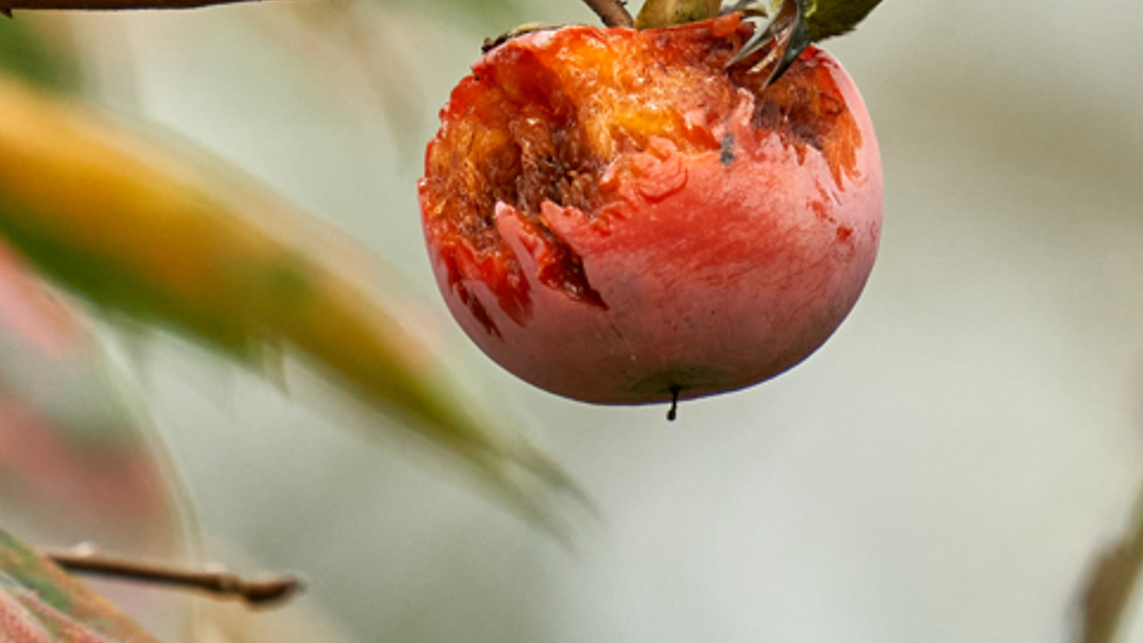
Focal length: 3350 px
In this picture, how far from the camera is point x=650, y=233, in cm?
53.6 cm
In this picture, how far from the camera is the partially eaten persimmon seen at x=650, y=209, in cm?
53.7 cm
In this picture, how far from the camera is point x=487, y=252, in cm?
54.4 cm
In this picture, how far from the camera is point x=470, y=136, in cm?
56.4 cm
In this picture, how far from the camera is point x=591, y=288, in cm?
53.5 cm
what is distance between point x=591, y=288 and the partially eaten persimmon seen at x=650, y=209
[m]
0.015 m
